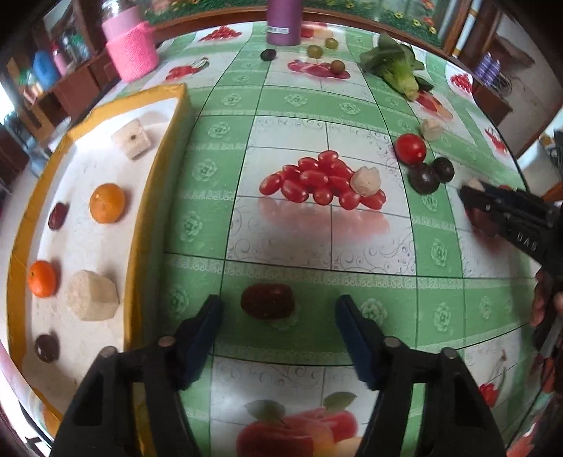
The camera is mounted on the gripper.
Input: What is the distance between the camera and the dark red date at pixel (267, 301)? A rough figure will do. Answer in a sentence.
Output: It's roughly 0.11m from the lens.
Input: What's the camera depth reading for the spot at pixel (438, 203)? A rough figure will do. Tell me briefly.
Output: Depth: 0.16m.
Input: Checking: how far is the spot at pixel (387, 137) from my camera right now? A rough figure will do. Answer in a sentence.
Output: The depth is 0.18m.
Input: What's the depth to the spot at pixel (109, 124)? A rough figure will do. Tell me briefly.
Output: Depth: 0.16m.
